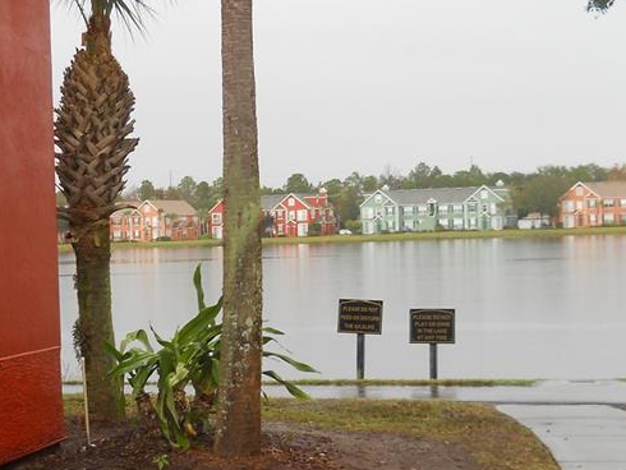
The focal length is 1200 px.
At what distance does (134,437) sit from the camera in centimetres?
1058

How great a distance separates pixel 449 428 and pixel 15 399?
4915 millimetres

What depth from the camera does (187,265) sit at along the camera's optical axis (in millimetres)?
75653

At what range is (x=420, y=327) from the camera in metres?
17.7

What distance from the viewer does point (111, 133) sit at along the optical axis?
40.8ft

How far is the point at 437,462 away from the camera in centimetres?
1054

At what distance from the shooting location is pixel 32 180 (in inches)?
398

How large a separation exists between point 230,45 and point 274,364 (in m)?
13.0

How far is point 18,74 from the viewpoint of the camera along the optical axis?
9.95 m

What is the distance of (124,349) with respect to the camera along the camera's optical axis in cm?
1148

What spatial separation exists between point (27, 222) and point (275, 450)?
2836 millimetres

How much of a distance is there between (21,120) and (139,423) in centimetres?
354

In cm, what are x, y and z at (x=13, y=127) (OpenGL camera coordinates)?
(-248, 90, -981)

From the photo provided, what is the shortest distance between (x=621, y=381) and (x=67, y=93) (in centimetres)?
940

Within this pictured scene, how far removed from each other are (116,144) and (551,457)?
5.34m

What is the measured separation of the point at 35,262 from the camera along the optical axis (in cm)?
1000

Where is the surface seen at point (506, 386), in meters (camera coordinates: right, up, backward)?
(2.70, -2.13, -17.06)

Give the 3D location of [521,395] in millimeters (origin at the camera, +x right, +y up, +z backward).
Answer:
(2735, -2117, -16019)
